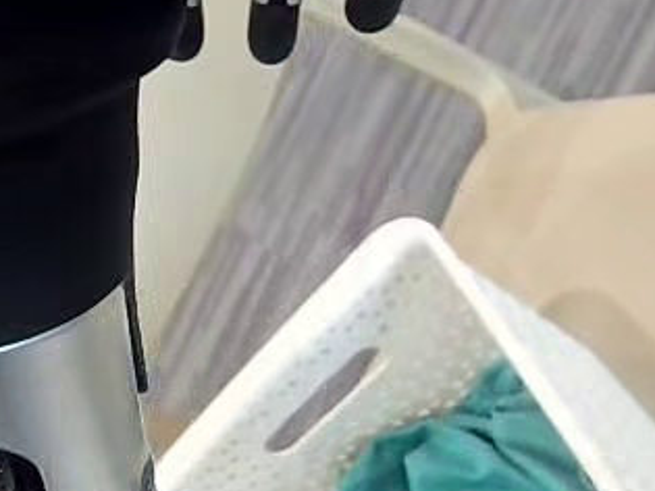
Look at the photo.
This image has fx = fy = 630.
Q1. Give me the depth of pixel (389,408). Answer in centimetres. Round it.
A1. I'd estimate 38 cm.

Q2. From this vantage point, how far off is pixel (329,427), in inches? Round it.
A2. Estimated at 15 in.

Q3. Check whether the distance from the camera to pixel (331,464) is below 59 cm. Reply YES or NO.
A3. YES

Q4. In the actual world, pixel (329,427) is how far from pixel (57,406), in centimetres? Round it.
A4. About 32 cm apart.

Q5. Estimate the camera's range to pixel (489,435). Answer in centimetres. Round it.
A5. Maybe 37 cm.

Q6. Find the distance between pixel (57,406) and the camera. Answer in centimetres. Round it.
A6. It's about 7 cm away.

